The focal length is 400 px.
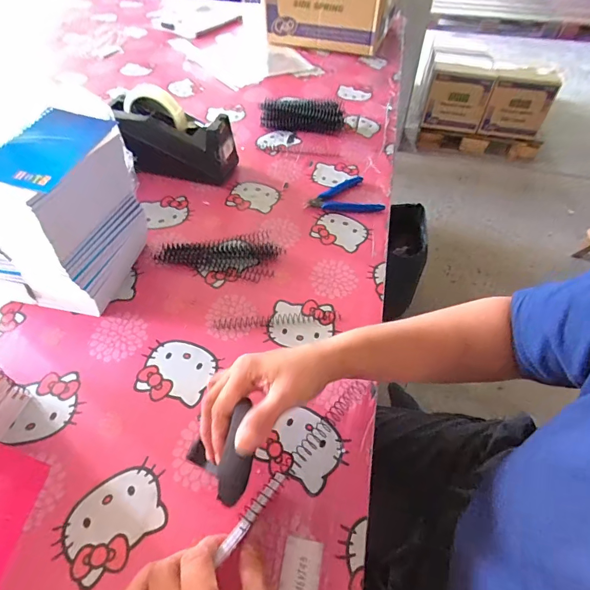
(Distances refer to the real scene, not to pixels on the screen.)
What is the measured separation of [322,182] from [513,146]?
2.10 m

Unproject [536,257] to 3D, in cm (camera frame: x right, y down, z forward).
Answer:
(113.5, -17.7, 187.1)

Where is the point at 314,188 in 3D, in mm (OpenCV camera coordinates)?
(32, -177, 658)

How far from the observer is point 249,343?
1.517 ft

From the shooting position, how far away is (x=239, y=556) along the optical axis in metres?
0.27

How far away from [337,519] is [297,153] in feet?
1.92

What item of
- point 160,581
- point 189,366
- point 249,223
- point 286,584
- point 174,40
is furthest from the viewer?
point 174,40

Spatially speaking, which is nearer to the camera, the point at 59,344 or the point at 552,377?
the point at 552,377

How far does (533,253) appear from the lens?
1.87 meters

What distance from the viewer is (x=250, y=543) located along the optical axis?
0.28m

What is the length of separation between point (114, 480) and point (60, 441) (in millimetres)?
71

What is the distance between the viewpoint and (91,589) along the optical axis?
31.4 cm

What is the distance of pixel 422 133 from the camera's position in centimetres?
224.8

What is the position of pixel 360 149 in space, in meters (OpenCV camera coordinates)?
(0.123, -0.271, 0.744)

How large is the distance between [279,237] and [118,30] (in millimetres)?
952

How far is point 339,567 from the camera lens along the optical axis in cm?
32.9

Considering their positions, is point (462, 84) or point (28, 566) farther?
point (462, 84)

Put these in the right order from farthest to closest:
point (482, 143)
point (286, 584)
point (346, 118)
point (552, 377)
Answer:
1. point (482, 143)
2. point (346, 118)
3. point (552, 377)
4. point (286, 584)

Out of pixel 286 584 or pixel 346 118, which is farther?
pixel 346 118

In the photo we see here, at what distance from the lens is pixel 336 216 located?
60.8 cm

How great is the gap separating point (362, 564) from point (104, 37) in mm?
1320

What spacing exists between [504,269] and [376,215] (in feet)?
4.58

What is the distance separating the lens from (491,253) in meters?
1.83
